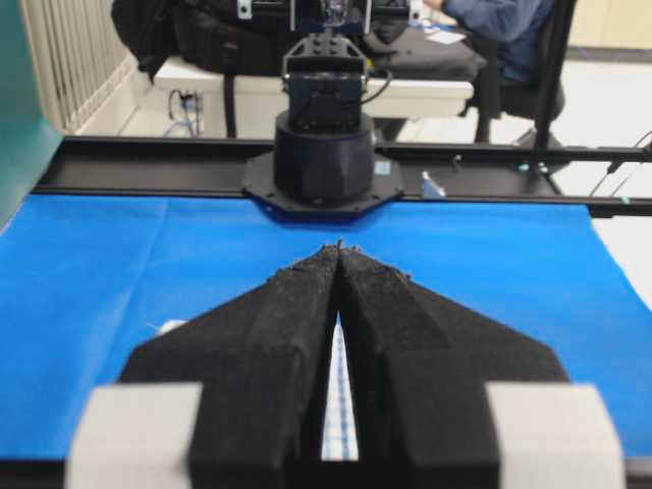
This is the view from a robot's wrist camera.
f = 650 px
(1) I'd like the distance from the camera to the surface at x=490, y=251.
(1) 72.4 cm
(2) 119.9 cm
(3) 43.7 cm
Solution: (1)
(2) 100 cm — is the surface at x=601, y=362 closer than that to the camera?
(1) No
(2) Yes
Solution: (2)
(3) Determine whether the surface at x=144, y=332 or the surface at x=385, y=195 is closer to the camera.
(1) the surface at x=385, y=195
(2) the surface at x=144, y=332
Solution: (2)
